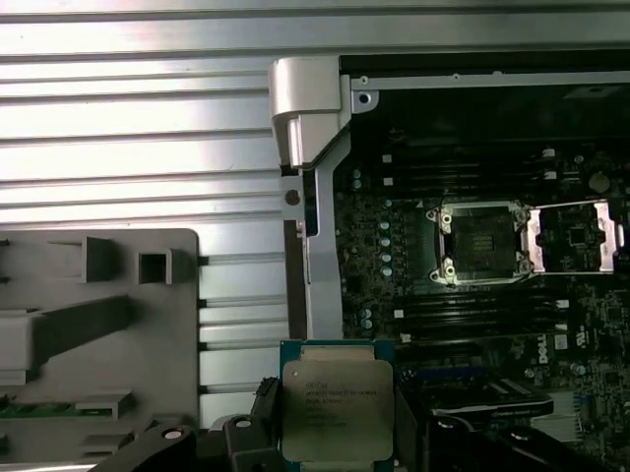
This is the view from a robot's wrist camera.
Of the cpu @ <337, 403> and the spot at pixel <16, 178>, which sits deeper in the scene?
the spot at pixel <16, 178>
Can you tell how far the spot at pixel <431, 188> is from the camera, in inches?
14.0 inches
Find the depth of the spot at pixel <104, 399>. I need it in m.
0.334 metres
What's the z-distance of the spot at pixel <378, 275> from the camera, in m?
0.352 metres
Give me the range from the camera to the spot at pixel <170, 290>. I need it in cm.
35.8 centimetres
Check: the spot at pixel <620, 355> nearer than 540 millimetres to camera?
yep
